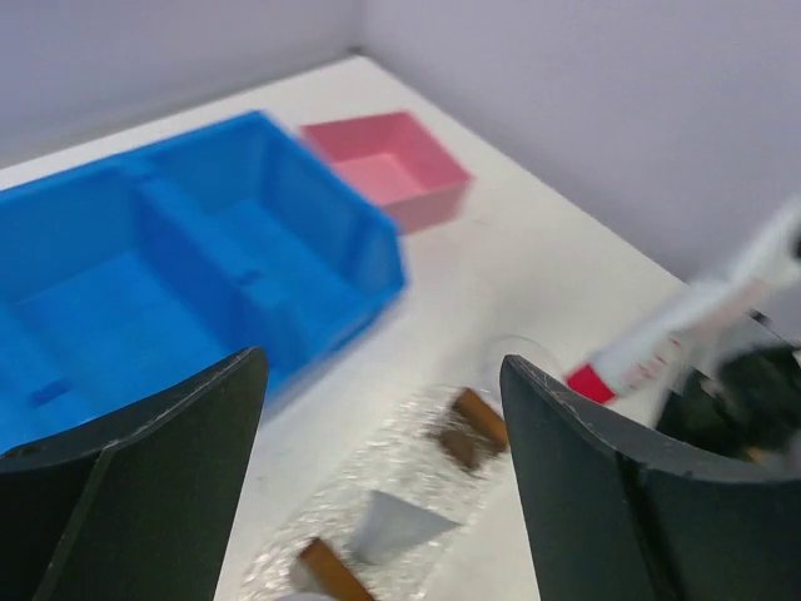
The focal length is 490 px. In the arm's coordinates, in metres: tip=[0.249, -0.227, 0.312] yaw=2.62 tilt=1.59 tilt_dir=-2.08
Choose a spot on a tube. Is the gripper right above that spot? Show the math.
Tube: pixel (766, 268)
Spot straight below the gripper: (281, 572)
Error right in the image ~ 0.199 m
Error up in the image ~ 0.096 m
Image right, in the arm's axes = (cos(yaw), sin(yaw)) = (cos(2.62), sin(2.62)) = (-0.867, 0.498)
Image up, in the arm's axes = (-sin(yaw), cos(yaw)) = (-0.498, -0.867)
Move = error right * image right + error up * image up = 0.199 * (-0.867, 0.498) + 0.096 * (-0.498, -0.867) = (-0.220, 0.016) m
Target = tip + move = (0.249, -0.227) + (-0.220, 0.016) = (0.029, -0.211) m
Length of the move = sqrt((-0.220)**2 + 0.016**2) = 0.221 m
Lined up (within 0.02 m)? 0.221 >= 0.02, so no
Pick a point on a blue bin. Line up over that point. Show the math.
Blue bin: pixel (188, 249)
Spot straight below the gripper: (281, 572)
Error right in the image ~ -0.123 m
Error up in the image ~ 0.213 m
Image right, in the arm's axes = (cos(yaw), sin(yaw)) = (cos(2.62), sin(2.62)) = (-0.867, 0.498)
Image up, in the arm's axes = (-sin(yaw), cos(yaw)) = (-0.498, -0.867)
Move = error right * image right + error up * image up = -0.123 * (-0.867, 0.498) + 0.213 * (-0.498, -0.867) = (0.001, -0.246) m
Target = tip + move = (0.249, -0.227) + (0.001, -0.246) = (0.250, -0.473) m
Length of the move = sqrt(0.001**2 + (-0.246)**2) = 0.246 m
Lined up to begin with (within 0.02 m)? 0.246 >= 0.02, so no
